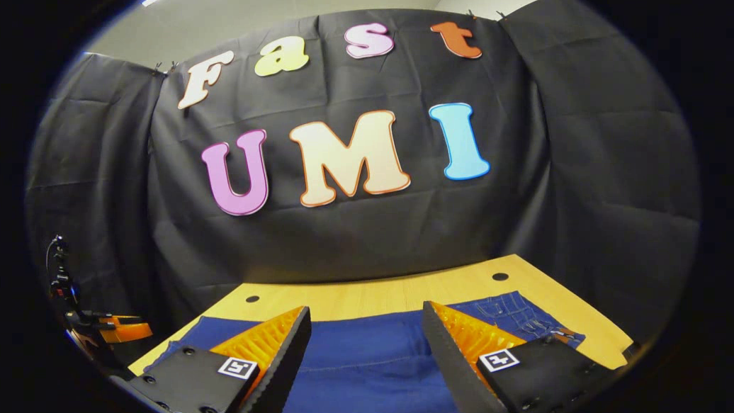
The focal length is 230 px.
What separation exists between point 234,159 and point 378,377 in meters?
0.886

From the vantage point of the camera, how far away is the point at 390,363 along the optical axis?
1.176 ft

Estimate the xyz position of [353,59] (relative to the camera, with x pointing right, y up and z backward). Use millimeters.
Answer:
(-54, 703, -763)

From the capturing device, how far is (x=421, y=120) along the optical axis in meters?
0.780

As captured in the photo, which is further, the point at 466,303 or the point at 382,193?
the point at 382,193

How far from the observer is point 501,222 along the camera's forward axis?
798 millimetres

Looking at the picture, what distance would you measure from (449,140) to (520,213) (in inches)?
18.13

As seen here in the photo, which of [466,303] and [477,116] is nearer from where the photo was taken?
[466,303]

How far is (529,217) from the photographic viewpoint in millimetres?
792

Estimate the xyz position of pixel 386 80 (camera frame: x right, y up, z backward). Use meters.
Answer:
(0.080, 0.568, -0.771)

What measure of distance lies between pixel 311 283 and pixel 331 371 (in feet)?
1.694

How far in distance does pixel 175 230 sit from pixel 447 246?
1.144 m

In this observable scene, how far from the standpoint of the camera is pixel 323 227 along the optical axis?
79.4 centimetres

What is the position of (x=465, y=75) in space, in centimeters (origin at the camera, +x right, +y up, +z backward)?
(43.4, 65.3, -77.0)

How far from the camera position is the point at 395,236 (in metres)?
0.802

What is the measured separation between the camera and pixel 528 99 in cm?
78.2

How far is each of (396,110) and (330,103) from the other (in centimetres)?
25.0

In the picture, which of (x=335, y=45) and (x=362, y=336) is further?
(x=335, y=45)

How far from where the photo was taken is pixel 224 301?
2.241 ft

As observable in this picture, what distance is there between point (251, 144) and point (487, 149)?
2.939 feet

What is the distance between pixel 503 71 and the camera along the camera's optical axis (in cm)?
76.8
